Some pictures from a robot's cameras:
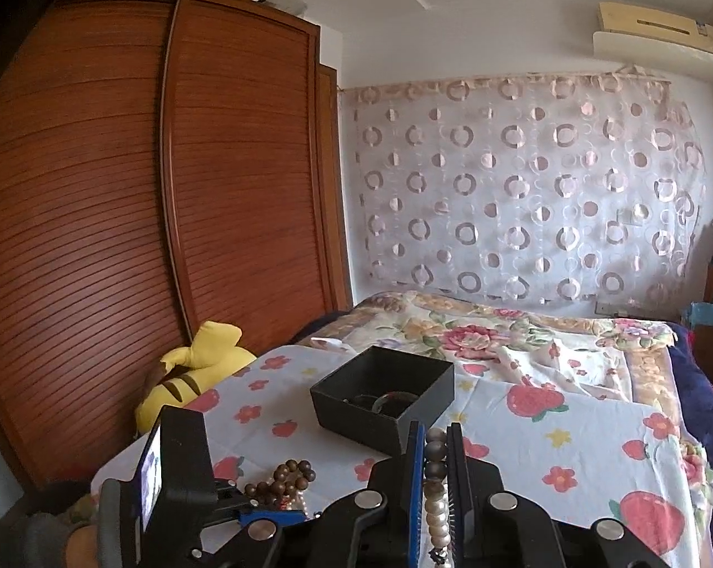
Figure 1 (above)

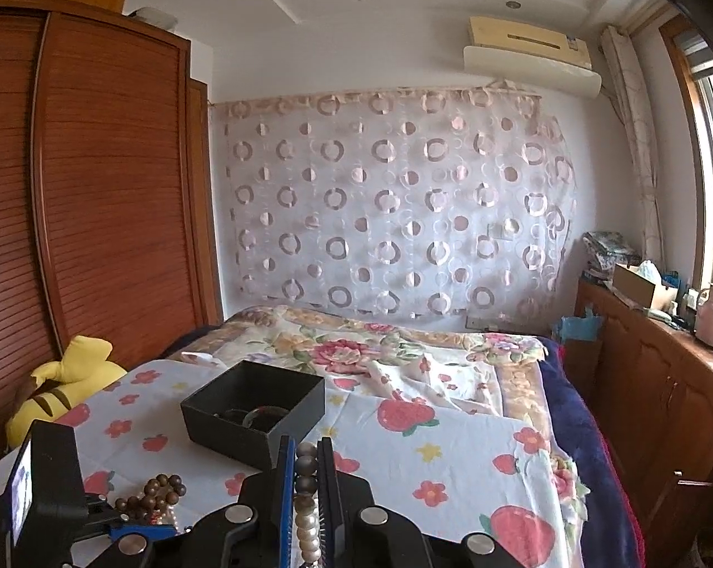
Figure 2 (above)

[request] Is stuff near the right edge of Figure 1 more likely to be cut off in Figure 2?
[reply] No
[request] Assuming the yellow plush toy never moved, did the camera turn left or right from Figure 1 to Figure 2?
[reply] Right
